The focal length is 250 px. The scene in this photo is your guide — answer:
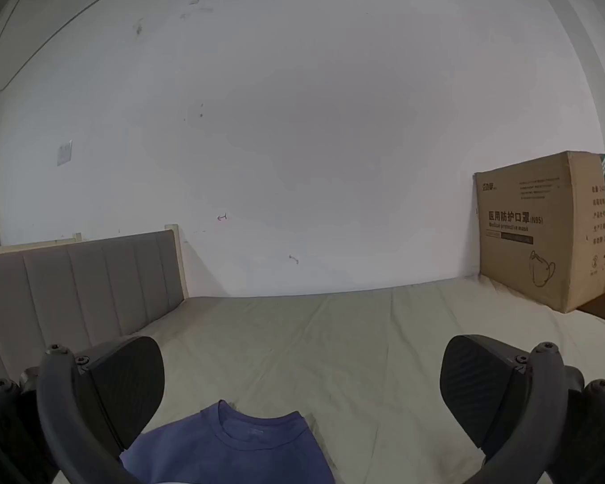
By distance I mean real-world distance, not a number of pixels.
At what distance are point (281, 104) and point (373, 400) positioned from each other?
1.196 metres

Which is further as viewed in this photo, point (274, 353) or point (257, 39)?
point (257, 39)

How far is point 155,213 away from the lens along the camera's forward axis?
1.222 m

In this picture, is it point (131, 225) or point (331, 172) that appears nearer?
point (331, 172)

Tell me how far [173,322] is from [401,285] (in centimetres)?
101.4

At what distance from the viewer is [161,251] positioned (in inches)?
41.27

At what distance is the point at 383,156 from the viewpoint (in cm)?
107.0

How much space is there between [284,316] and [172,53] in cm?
158.4

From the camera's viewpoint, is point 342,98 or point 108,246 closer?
point 108,246

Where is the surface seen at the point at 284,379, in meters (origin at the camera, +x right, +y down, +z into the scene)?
(-0.042, 0.322, 0.539)

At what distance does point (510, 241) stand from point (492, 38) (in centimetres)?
126.7

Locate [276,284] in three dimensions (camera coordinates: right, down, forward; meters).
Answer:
(-0.124, 0.206, 1.196)

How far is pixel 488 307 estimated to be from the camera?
0.703m

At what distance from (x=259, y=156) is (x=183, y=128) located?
473 mm

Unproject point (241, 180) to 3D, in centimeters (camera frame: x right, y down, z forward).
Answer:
(-29.3, -28.7, 115.2)

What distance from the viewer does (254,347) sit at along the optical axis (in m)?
0.697

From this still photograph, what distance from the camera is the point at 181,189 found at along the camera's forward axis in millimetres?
1190

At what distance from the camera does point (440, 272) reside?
110.7cm

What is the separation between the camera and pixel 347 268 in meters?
1.151

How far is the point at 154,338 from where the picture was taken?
2.444 ft

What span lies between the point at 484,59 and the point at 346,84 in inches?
34.60
